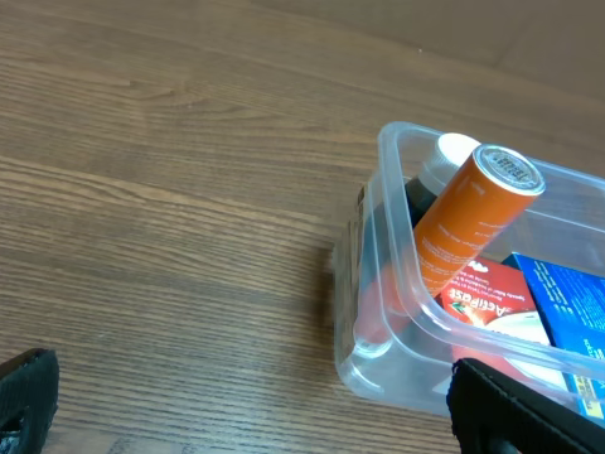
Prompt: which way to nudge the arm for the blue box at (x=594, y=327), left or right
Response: right

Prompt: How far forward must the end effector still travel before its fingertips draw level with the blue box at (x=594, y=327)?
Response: 13.0 cm

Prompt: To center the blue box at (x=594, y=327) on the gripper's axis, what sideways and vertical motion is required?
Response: right 21.4 cm, down 9.4 cm

